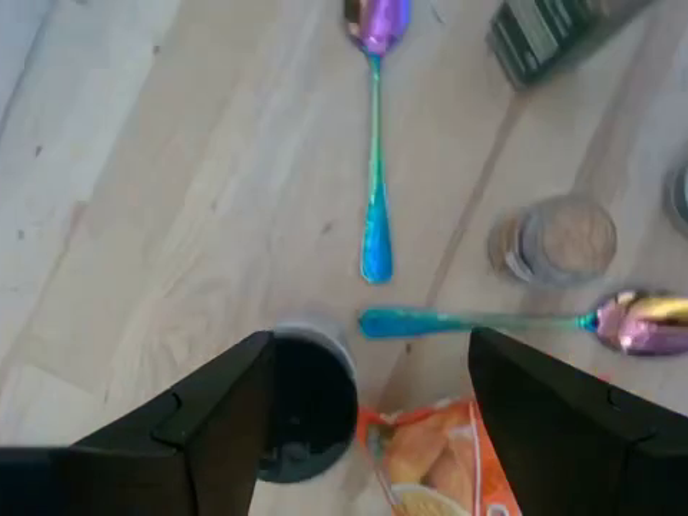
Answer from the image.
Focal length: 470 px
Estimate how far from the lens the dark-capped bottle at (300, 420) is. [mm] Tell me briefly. It's roughly 152 millimetres from the lens.
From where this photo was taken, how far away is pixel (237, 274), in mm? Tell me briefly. 252 millimetres or so.
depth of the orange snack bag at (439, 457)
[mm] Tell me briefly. It's about 211 millimetres away.
